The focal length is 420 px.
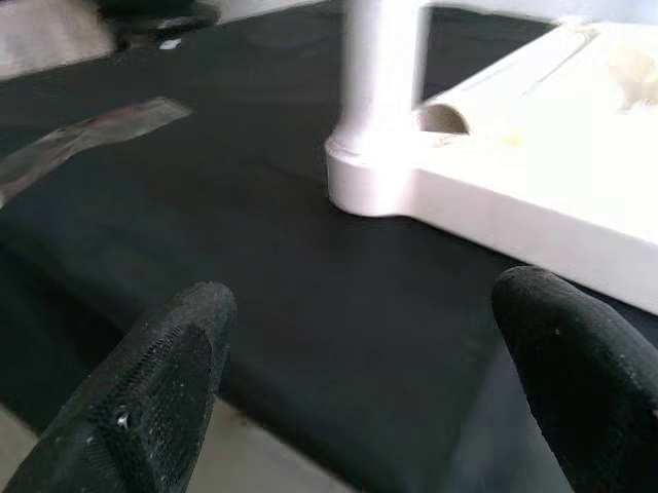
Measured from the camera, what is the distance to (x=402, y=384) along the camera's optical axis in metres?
0.174

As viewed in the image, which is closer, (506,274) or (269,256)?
(506,274)

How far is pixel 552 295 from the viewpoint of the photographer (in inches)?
3.17

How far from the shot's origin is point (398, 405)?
0.168 meters

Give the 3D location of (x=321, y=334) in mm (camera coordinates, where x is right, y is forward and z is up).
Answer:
(-4, 193, -43)

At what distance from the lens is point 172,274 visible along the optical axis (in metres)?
0.227

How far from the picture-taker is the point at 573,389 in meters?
0.071

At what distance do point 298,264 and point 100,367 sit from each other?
0.164 m

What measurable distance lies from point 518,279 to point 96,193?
29.0 cm

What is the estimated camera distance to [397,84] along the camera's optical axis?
245 millimetres

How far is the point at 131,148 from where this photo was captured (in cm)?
34.3

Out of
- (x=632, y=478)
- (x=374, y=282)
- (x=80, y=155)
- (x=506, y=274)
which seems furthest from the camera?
(x=80, y=155)

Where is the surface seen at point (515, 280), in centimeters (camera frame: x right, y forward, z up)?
(4.1, 9.1, -0.8)

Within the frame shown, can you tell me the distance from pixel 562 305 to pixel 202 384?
69 millimetres

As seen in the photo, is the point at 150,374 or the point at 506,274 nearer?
the point at 150,374

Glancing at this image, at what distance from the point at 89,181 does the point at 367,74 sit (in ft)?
0.704

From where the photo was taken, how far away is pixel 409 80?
9.82 inches

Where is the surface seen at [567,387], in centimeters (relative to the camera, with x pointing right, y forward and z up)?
(4.2, 7.3, -2.5)

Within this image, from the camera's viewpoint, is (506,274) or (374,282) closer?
(506,274)

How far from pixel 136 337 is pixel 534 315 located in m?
0.074

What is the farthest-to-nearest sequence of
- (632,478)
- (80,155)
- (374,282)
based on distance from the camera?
(80,155) > (374,282) > (632,478)

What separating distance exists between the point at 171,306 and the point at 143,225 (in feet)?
0.654

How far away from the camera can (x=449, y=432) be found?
161 millimetres
